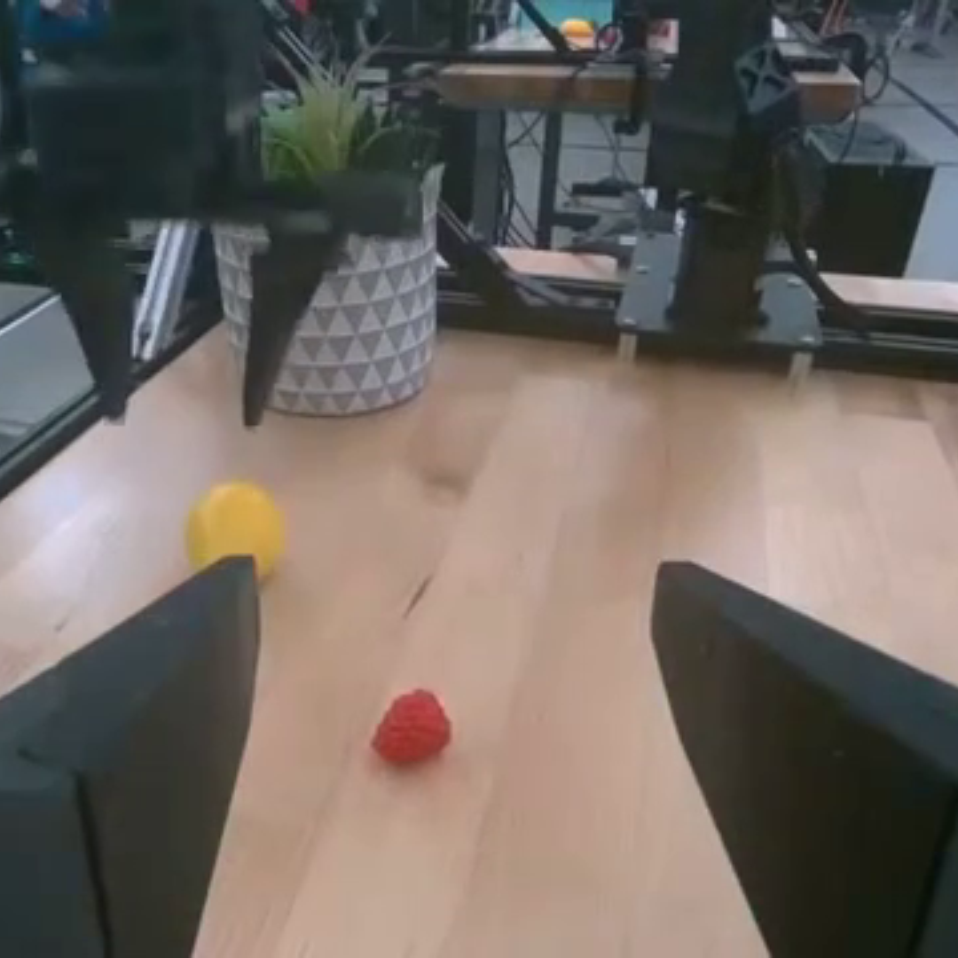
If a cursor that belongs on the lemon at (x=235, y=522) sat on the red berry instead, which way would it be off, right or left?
Right.

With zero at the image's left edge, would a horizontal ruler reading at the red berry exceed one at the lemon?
Yes.

